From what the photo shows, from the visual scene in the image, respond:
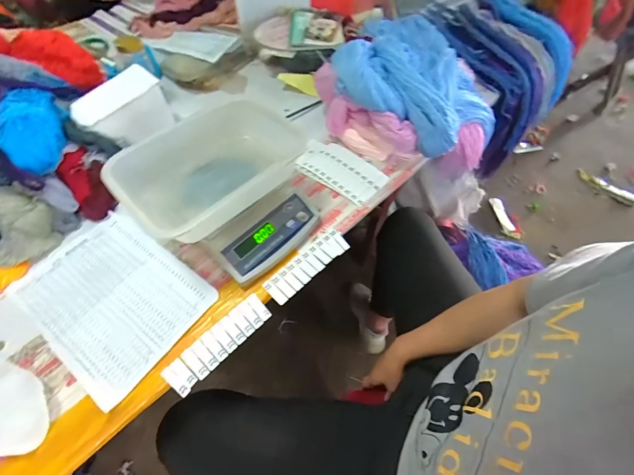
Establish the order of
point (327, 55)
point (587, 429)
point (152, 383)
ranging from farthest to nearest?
point (327, 55)
point (152, 383)
point (587, 429)

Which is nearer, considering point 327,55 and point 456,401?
point 456,401

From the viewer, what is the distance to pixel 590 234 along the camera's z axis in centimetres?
133.8

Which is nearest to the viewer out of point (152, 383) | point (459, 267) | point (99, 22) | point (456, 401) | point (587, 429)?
point (587, 429)

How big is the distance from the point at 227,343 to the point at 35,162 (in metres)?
0.432

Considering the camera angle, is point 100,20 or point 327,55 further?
point 100,20

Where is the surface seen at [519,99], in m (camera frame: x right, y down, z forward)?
(0.542, -0.369, 0.799)

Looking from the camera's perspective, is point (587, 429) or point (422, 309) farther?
point (422, 309)

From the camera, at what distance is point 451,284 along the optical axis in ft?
2.586

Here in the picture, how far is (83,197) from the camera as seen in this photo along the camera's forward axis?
22.34 inches

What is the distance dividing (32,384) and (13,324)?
0.385 ft

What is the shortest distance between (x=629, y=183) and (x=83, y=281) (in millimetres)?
2253

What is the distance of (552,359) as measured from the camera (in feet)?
0.858

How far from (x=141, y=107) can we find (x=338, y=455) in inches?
31.60

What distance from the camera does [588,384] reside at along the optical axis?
0.215 meters

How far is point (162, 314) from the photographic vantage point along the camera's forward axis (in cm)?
47.1

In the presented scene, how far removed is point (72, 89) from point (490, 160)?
113.3 centimetres

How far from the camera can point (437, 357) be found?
0.482 meters

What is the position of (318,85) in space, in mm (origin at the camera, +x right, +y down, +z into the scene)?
(3, -345, 678)

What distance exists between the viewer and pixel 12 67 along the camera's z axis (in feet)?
1.953

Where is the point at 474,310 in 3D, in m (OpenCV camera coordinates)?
(0.239, 0.111, 0.454)

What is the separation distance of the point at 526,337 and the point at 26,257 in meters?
0.747

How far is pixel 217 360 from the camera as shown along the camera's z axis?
439 millimetres
